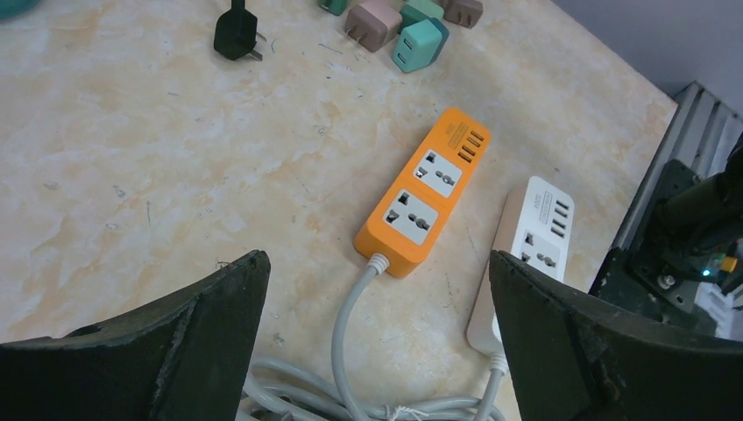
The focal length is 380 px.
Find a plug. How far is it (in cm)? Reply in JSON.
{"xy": [236, 32], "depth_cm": 30.1}
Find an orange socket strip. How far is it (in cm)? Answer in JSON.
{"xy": [398, 234], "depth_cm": 26.3}
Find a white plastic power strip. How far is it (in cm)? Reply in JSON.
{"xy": [534, 227], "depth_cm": 30.6}
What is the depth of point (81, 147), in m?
0.26
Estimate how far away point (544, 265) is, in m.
0.29
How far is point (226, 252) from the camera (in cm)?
25.5
